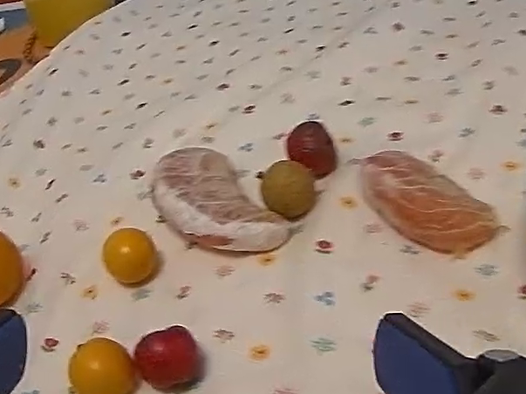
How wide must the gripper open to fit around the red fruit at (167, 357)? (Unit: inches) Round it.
1 in.
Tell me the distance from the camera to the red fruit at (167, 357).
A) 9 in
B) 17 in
A)
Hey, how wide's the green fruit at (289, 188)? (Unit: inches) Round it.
1 in.
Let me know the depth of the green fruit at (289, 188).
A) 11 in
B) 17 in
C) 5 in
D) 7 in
A)
